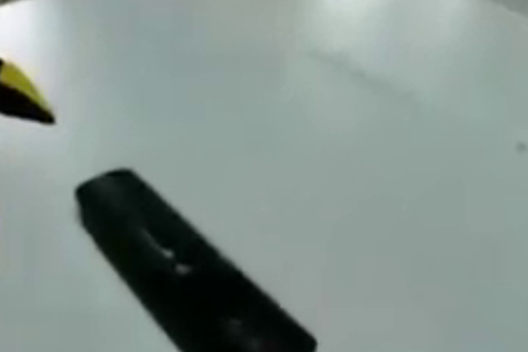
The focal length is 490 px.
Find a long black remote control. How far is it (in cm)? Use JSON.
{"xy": [246, 346], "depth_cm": 17.5}
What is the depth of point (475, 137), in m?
0.331
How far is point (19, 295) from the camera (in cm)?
20.4
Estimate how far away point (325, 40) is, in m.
0.471
